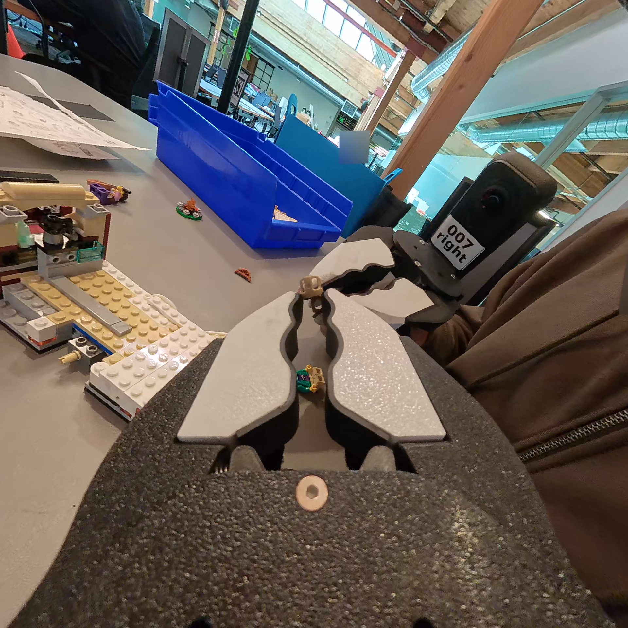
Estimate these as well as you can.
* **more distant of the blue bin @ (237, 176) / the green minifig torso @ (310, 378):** The blue bin.
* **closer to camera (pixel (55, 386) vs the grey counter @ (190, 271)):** Pixel (55, 386).
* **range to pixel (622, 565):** 12.7 cm.
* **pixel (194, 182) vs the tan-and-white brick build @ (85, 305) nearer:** The tan-and-white brick build @ (85, 305).
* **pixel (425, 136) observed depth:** 146.9 cm.
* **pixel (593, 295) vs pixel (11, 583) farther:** Pixel (593, 295).
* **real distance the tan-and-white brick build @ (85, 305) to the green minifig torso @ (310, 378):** 16.2 cm.
